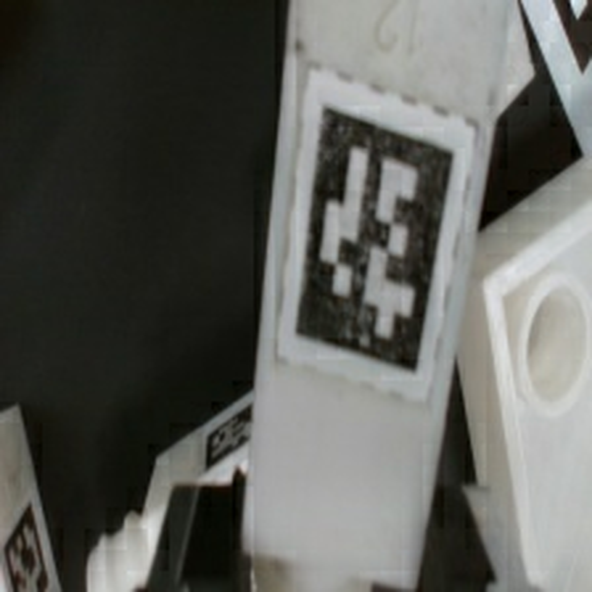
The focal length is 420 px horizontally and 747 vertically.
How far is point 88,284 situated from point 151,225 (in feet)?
0.09

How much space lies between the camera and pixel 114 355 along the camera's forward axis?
0.16 meters

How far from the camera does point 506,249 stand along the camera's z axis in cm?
16.1

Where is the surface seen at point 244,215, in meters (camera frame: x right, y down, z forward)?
(-0.022, -0.017, 0.165)

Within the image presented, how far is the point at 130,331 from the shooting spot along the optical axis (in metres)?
0.16

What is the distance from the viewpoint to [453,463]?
0.19 meters

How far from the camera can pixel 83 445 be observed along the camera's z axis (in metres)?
0.16

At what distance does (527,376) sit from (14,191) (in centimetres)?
19.4

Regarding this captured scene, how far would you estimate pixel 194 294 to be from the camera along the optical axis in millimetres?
165

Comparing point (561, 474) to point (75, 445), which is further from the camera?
point (561, 474)

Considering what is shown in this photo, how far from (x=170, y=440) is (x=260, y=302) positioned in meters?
0.05

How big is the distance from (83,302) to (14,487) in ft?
0.14

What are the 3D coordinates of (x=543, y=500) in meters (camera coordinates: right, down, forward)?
(0.115, 0.056, 0.199)

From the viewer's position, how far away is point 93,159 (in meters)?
0.15

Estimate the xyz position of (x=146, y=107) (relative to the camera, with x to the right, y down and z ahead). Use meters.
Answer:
(-0.057, -0.039, 0.156)

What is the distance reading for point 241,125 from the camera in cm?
16.1

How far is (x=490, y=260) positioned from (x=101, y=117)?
5.87 inches

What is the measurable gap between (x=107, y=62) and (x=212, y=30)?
3.8cm

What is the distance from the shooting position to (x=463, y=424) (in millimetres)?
189

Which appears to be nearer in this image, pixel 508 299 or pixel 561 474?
pixel 508 299

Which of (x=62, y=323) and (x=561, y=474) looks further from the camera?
(x=561, y=474)
